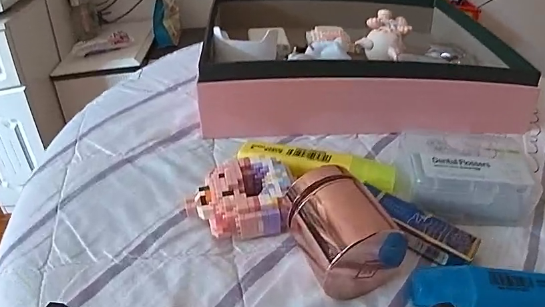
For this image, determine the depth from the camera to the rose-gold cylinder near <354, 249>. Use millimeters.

approximately 173 mm

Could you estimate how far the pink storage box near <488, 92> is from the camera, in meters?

approximately 0.279 m

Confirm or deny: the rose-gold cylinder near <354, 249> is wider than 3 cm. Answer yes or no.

yes

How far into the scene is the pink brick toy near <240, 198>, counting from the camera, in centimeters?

approximately 22.2 cm

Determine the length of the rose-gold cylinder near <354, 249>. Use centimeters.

approximately 6.6 cm

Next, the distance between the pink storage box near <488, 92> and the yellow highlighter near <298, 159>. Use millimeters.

approximately 170 mm

